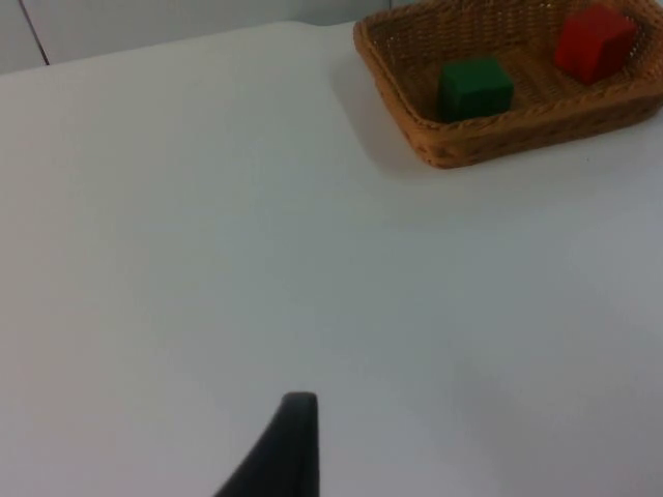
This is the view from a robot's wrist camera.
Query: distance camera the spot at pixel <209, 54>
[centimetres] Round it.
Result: Its depth is about 70 centimetres.
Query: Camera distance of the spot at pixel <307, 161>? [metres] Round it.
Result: It's roughly 0.59 metres from the lens.
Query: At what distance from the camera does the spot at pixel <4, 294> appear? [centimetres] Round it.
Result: Approximately 49 centimetres.
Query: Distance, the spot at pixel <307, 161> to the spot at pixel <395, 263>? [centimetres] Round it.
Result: Estimated: 14 centimetres.
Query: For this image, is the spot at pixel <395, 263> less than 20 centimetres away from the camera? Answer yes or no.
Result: No.
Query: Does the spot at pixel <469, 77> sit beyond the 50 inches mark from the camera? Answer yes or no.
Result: No.
